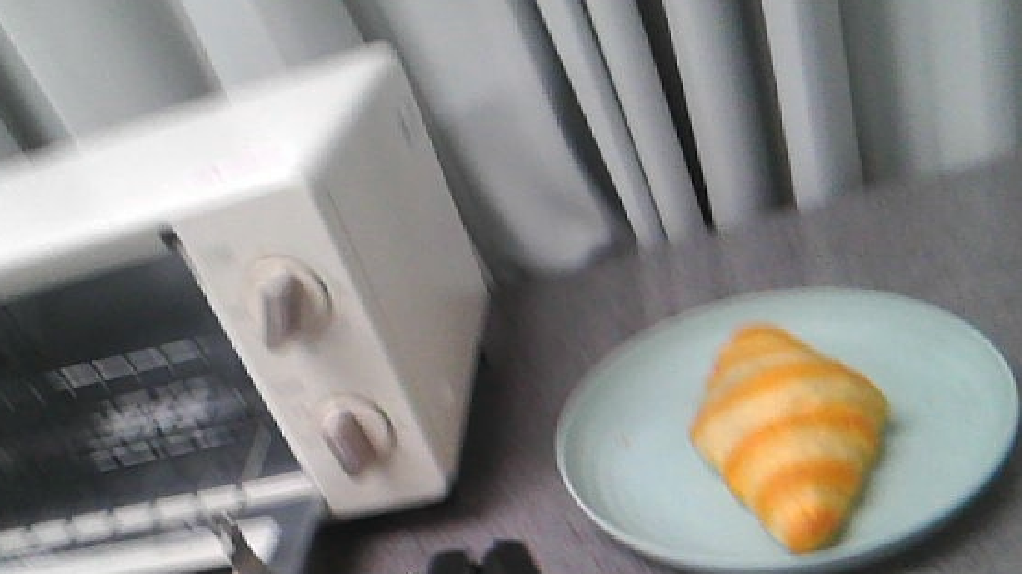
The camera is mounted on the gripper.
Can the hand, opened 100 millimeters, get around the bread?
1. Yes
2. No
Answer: 1.
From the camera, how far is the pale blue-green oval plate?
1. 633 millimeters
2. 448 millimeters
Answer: 2.
